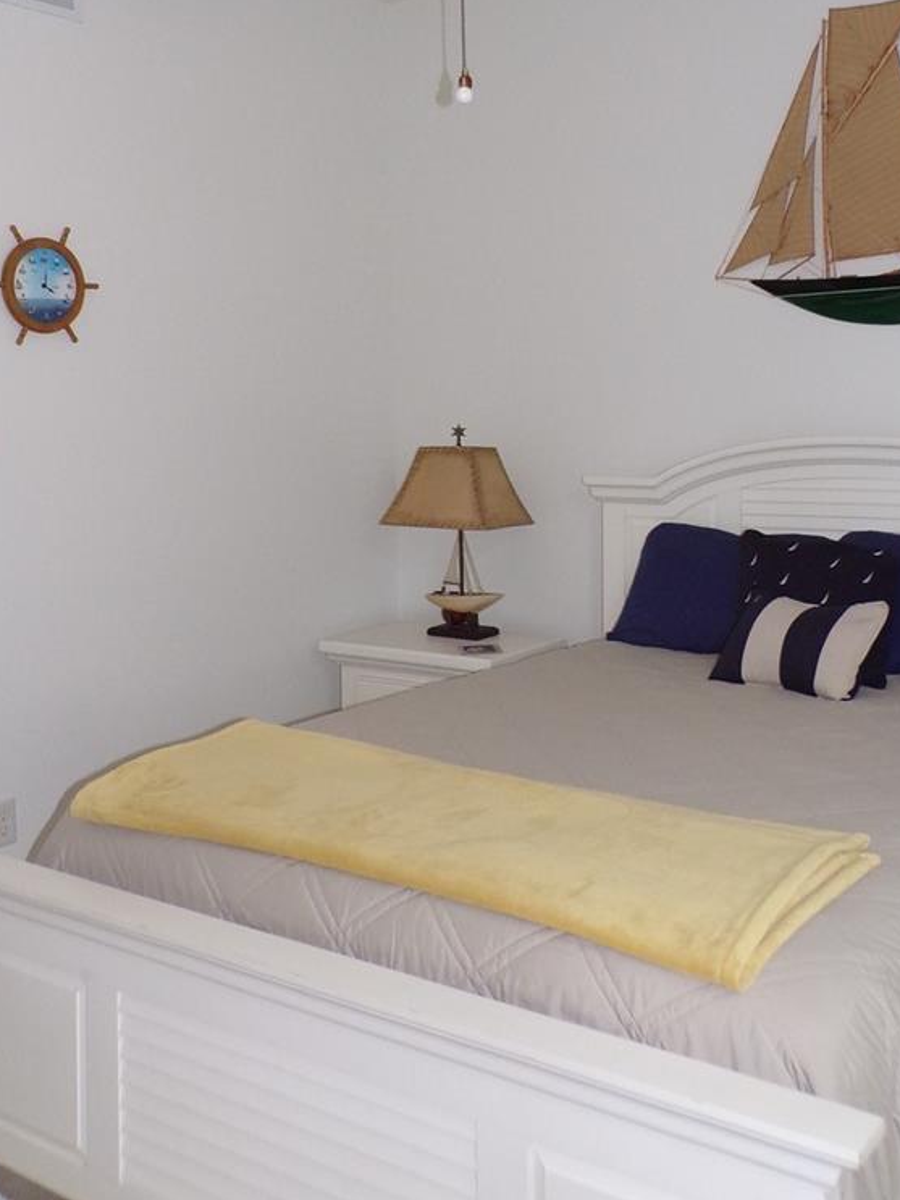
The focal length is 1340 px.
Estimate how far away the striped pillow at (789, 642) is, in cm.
319.7
